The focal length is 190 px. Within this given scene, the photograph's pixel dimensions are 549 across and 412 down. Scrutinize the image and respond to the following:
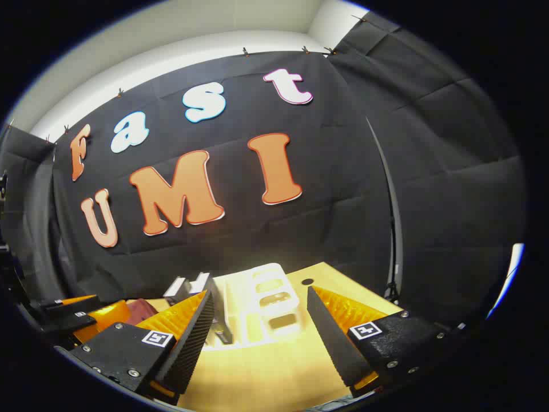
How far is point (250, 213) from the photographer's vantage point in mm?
687

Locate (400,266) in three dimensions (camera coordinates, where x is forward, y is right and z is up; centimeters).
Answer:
(77.4, 69.8, -35.6)

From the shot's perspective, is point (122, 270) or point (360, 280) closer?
point (122, 270)

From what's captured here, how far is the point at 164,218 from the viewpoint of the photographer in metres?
0.611

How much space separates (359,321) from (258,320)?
1.756 ft

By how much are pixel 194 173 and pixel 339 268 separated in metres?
0.819

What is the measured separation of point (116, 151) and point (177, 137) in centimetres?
29.1

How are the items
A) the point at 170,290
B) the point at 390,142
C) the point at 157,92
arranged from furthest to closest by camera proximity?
1. the point at 390,142
2. the point at 157,92
3. the point at 170,290

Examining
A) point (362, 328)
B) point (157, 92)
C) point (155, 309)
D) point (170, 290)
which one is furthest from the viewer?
point (157, 92)

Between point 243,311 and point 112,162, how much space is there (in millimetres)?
849

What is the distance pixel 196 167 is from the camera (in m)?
0.614

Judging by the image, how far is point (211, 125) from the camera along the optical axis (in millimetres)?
627

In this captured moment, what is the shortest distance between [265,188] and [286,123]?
318mm

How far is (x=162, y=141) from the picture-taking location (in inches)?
23.15

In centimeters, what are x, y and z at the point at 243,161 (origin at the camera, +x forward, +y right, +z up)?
(65.6, -11.2, 18.8)

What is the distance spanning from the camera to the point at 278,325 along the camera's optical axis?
363 millimetres

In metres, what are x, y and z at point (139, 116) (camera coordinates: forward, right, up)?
(0.539, -0.561, 0.454)

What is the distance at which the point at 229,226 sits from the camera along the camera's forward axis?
2.210 feet

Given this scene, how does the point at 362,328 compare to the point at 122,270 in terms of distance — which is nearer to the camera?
the point at 362,328

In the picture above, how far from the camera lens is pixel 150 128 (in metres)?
0.568

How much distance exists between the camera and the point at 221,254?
687mm

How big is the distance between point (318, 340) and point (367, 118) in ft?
3.354

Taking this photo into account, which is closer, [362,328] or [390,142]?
[362,328]
